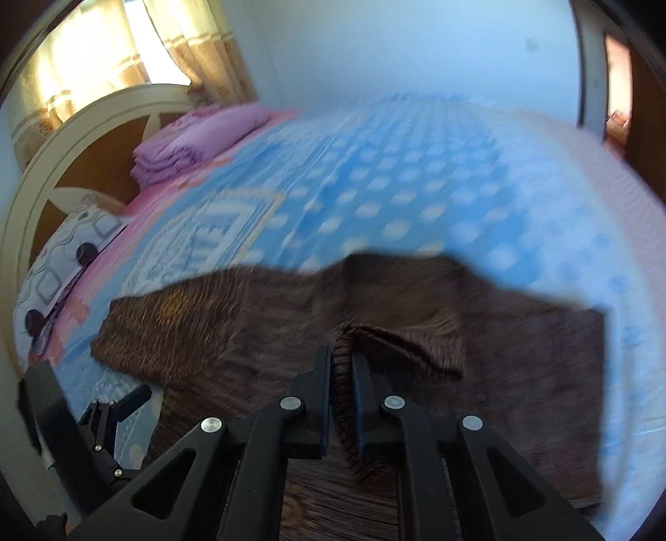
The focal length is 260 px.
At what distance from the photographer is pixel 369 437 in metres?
0.063

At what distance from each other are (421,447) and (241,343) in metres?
0.215

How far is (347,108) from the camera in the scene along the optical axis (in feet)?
3.023

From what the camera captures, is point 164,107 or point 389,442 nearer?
point 389,442

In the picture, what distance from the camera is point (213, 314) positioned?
266 mm

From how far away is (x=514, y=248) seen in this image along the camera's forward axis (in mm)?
247

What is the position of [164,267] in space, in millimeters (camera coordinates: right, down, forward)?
(-297, -32, 368)

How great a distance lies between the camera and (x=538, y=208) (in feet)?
0.938

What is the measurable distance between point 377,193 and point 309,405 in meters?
0.361

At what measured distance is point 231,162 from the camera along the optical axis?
2.148 feet

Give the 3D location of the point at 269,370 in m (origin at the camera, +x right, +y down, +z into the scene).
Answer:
(-0.061, 0.075, 0.216)

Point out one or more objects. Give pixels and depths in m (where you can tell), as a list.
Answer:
- curtains (133, 56)
- bedspread (394, 199): 0.360 m

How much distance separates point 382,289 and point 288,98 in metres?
2.254

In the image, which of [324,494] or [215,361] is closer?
[324,494]

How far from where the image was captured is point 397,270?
0.259 meters

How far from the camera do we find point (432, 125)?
59.2cm

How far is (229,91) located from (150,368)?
1601 mm

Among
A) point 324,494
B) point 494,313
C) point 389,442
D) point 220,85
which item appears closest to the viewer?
point 389,442
